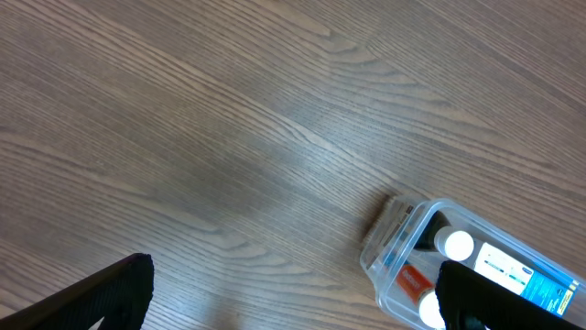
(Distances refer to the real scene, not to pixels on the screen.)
The segment joining point column 363, row 90 and point column 169, row 52 has a length of 239 mm.
Measured from the camera, point column 561, row 48 is 406 mm away.
The camera sees point column 90, row 235 at a depth of 354 mm.
The camera is separated from point column 363, row 90 by 378 mm.
The picture puts point column 124, row 211 at a depth of 356 mm.
Measured from the camera, point column 169, row 52 is 349 mm away.
The depth of point column 537, row 32 is 400 mm.
The Euclidean distance from point column 124, row 211 to point column 423, row 155 measures 385 mm.
